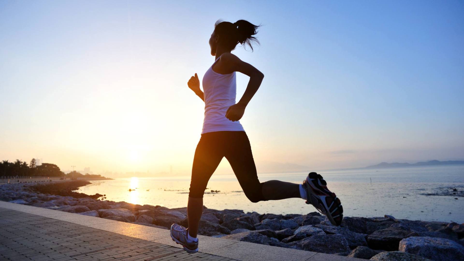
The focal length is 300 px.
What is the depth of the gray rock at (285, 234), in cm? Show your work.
Edges: (276, 235), (293, 231)
Physical size ≈ 39.1 cm
Size in the image = √((293 - 276)² + (235 - 231)²) = 17 px
Depth = focal length · physical size / size in the image = 300 · 39.1 / 17 = 690.0 cm
